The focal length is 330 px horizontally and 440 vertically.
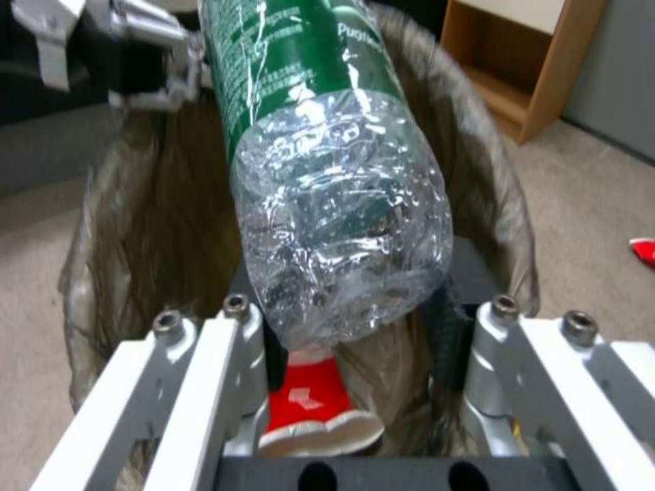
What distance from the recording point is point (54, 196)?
31.30 inches

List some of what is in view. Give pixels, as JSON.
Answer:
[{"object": "bottle", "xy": [327, 191]}, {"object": "red-and-white wrapper", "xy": [310, 409]}]

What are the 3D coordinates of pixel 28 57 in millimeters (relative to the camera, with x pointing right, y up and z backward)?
(-179, 85, -200)

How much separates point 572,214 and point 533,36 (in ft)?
2.117

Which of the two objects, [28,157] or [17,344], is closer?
[17,344]

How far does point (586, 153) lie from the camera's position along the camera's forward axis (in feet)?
3.506

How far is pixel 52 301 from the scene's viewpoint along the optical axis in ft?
2.073

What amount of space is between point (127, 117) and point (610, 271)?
0.946 metres

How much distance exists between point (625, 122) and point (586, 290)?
69.1 centimetres

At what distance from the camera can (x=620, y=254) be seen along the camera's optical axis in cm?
78.8

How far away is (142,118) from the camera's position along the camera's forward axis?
0.789 ft

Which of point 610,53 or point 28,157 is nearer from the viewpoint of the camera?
point 28,157

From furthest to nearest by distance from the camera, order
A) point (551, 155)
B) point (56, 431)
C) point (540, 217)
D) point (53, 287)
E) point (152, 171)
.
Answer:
1. point (551, 155)
2. point (540, 217)
3. point (53, 287)
4. point (56, 431)
5. point (152, 171)

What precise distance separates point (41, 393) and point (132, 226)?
1.512 ft

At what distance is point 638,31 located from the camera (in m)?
1.013

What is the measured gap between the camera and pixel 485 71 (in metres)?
1.310

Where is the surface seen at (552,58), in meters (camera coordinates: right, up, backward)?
(0.648, 0.406, -0.955)

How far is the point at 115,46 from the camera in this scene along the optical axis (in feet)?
0.649
